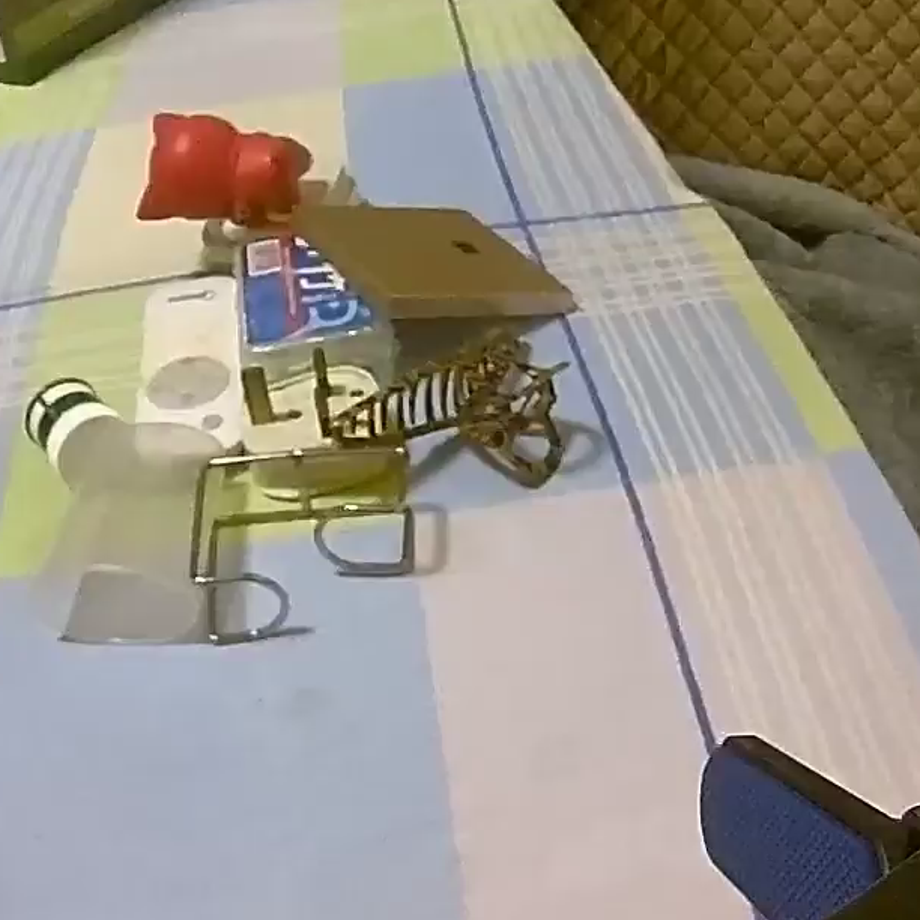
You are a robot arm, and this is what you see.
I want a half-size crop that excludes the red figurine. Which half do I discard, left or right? Left
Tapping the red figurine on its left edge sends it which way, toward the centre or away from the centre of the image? Toward the centre
